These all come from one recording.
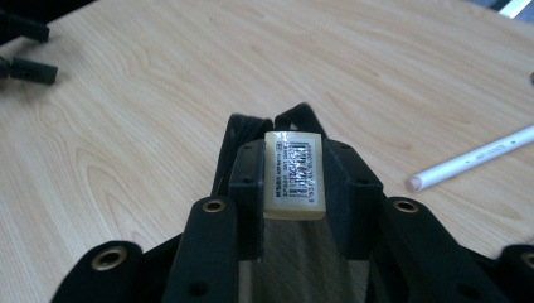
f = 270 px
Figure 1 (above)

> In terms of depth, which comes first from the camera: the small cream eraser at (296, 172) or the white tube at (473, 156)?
small cream eraser
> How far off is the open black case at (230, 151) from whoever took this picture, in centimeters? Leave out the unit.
17.9
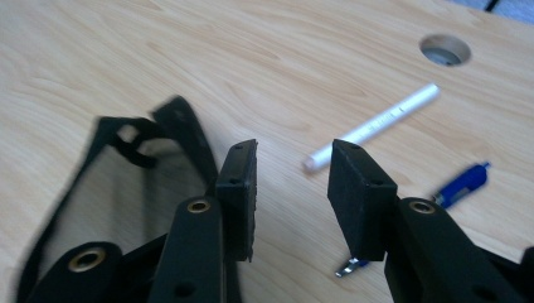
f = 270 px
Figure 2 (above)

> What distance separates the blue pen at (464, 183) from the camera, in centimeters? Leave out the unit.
20.0
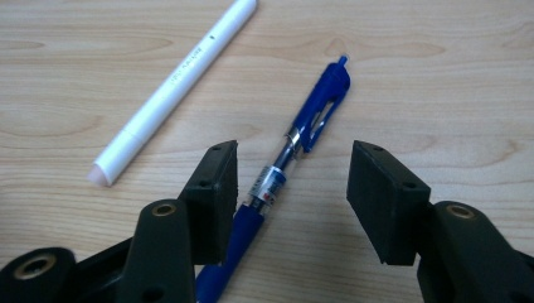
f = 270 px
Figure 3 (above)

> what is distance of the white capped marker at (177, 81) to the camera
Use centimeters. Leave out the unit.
14.7
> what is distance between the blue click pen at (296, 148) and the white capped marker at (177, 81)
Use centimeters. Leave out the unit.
7.6
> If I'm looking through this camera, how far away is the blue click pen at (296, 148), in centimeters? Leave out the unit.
12.3
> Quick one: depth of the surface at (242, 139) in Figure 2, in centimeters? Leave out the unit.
24.1
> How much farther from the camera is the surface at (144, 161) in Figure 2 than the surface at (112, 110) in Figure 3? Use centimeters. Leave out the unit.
6.7
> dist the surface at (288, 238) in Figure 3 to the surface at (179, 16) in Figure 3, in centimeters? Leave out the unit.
16.5
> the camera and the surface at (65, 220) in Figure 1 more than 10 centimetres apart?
yes
